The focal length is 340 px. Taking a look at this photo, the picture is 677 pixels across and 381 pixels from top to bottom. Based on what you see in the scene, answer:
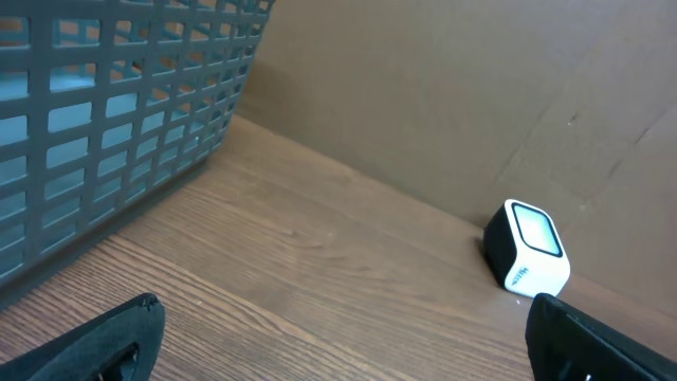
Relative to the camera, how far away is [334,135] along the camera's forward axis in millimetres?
633

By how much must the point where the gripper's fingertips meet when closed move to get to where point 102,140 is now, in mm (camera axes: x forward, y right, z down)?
(118, -148, -66)

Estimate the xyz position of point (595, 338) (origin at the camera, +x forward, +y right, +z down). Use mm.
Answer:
(69, 52, 30)

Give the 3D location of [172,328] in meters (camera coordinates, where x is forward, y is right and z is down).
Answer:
(0.256, -0.125, 0.103)

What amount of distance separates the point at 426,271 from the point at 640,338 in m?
0.35

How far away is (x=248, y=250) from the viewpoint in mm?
356

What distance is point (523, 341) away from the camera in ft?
0.29

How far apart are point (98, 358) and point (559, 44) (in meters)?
0.61

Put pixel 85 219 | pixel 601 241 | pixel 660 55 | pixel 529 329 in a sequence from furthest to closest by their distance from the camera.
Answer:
pixel 601 241
pixel 660 55
pixel 85 219
pixel 529 329

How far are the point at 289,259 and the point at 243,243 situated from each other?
1.99 inches

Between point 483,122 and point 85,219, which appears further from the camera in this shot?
point 483,122

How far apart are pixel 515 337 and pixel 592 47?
0.56 meters

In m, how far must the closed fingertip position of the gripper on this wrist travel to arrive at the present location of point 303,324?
0.23

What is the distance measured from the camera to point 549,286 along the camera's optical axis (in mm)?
470

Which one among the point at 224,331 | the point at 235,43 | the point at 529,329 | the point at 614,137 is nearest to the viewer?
the point at 529,329

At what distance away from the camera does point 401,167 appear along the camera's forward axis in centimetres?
62.4

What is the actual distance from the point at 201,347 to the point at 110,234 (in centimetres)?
13.8

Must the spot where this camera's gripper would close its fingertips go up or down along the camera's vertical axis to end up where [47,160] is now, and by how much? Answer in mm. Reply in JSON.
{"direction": "up", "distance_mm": 51}

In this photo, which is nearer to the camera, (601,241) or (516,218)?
(516,218)

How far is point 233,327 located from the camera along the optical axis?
0.904ft

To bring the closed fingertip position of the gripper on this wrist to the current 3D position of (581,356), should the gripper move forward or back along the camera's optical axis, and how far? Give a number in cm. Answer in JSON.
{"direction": "back", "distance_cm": 2.6}

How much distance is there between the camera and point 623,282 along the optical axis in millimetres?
601

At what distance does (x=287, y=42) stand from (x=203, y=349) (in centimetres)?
50.7

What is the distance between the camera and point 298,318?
1.009 ft

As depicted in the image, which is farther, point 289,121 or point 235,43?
point 289,121

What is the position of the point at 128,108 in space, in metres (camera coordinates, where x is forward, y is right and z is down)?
(0.224, -0.139, -0.055)

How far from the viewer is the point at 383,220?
0.52 metres
